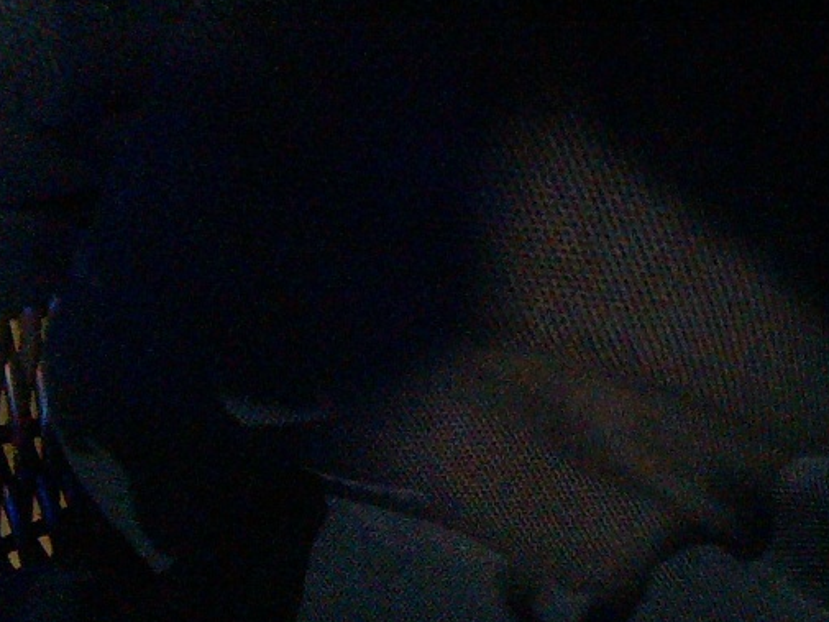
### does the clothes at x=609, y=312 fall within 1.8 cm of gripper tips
no

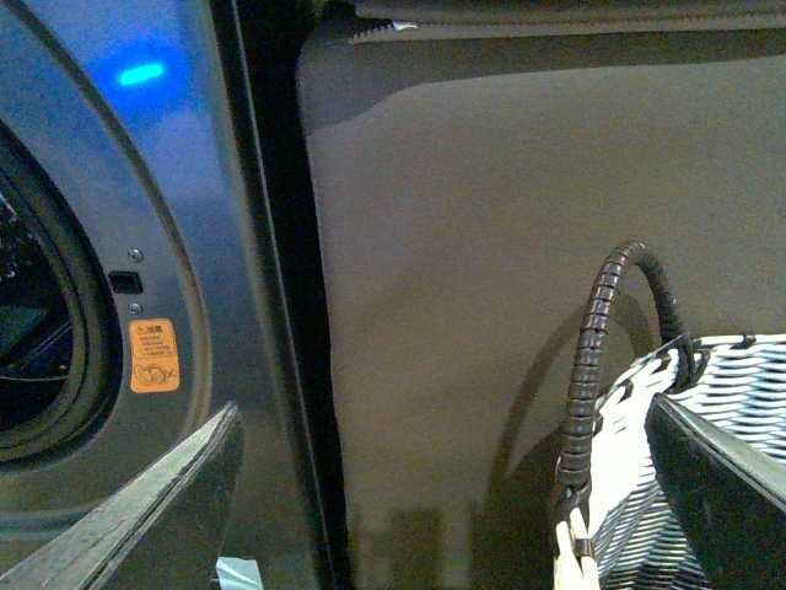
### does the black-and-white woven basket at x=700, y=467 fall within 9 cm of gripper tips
yes

